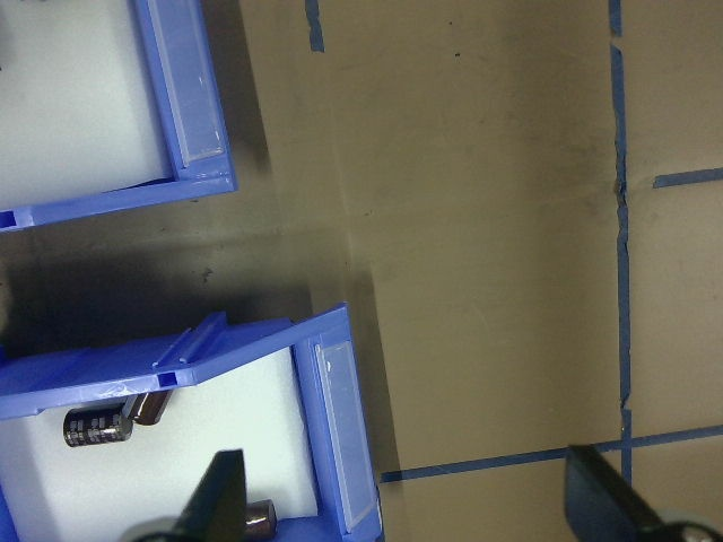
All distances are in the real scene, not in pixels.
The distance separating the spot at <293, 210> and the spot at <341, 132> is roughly 7.4cm.
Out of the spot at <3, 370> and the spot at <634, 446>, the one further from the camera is the spot at <634, 446>.
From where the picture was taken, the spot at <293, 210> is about 42.8cm away.
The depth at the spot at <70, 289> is 43.1cm.
